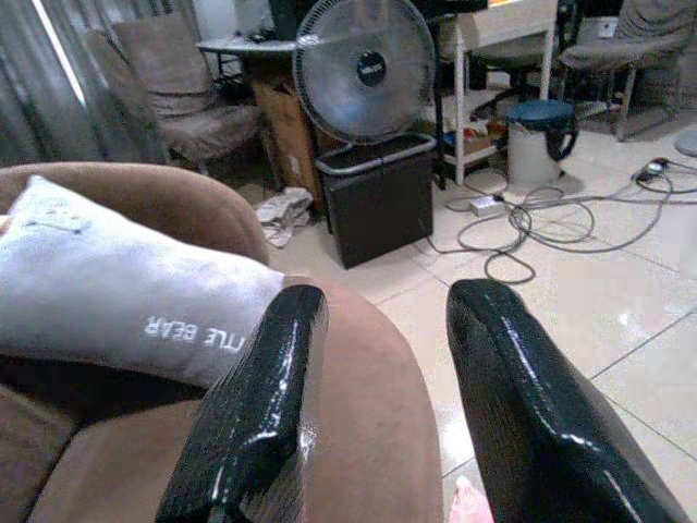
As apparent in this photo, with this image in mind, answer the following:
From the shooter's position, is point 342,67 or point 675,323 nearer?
point 675,323

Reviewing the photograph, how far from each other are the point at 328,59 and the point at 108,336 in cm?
106.8

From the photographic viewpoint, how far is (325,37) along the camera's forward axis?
1313 millimetres

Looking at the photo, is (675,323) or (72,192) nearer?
(72,192)

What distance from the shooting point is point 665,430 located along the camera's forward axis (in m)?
0.894

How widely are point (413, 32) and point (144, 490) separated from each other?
1347mm

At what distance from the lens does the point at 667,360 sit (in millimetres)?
1031

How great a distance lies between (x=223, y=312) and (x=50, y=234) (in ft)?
0.786

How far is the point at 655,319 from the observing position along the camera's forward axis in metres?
1.135

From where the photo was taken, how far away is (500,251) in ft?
4.838

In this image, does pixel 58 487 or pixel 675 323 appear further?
pixel 675 323

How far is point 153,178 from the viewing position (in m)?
0.778

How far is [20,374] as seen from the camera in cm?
56.8

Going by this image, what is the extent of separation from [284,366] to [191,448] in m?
0.017

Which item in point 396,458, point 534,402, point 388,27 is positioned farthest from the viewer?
point 388,27

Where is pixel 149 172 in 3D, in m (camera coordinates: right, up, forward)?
(-0.349, 0.157, 0.787)

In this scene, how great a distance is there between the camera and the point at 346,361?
0.649 metres

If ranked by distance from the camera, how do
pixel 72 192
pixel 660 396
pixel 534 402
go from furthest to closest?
1. pixel 660 396
2. pixel 72 192
3. pixel 534 402

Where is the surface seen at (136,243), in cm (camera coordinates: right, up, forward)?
(-29.2, 2.5, 61.8)

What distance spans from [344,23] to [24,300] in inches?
45.13

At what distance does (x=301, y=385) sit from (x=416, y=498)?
1.655ft

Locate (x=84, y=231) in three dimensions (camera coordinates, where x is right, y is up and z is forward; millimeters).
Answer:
(-352, 41, 597)

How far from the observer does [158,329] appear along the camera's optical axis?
1.861 ft
